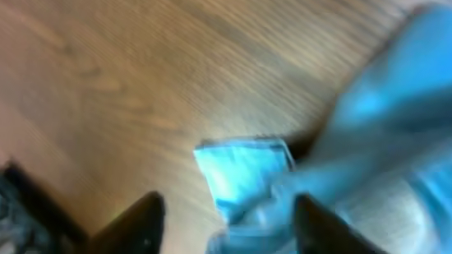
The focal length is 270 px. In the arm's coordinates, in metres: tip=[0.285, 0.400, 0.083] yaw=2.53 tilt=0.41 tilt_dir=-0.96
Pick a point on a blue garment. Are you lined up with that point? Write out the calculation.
Blue garment: pixel (408, 129)
Where the gripper would land: (281, 123)
Offset right in the image ≈ 0.069 m
Offset up in the image ≈ 0.010 m (as if seen from straight overhead; perspective puts the point's pixel below the landing spot)
Image right, in the arm's axes = (cos(yaw), sin(yaw)) = (cos(2.53), sin(2.53)) = (-0.819, 0.574)
Image up, in the arm's axes = (-sin(yaw), cos(yaw)) = (-0.574, -0.819)
Move = offset right · image right + offset up · image up = 0.069 · (-0.819, 0.574) + 0.010 · (-0.574, -0.819) = (-0.062, 0.031) m
New position = tip + move = (0.285, 0.400) + (-0.062, 0.031) = (0.223, 0.431) m
Distance to move = √((-0.062)² + 0.031²) = 0.069 m
Lined up (within 0.02 m)? 0.069 ≥ 0.02, so no
